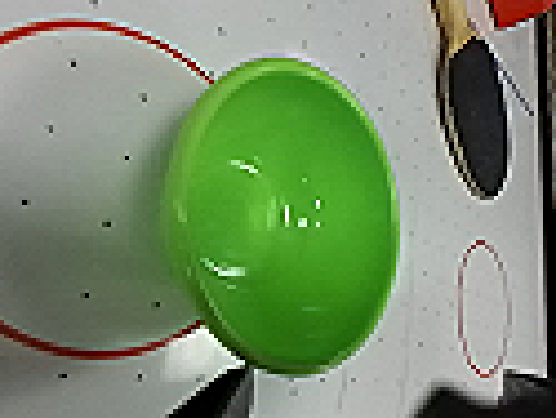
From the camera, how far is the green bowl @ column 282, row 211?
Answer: 17.7 centimeters.
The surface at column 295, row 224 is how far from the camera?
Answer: 17.8 centimeters.
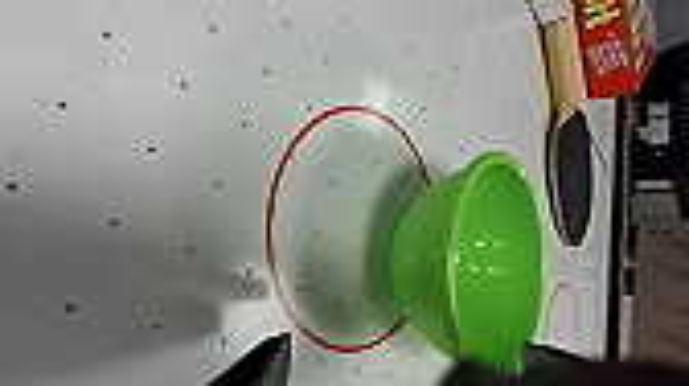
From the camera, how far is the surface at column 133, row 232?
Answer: 11.6 centimeters.
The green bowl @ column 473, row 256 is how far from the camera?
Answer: 21.7 centimeters.
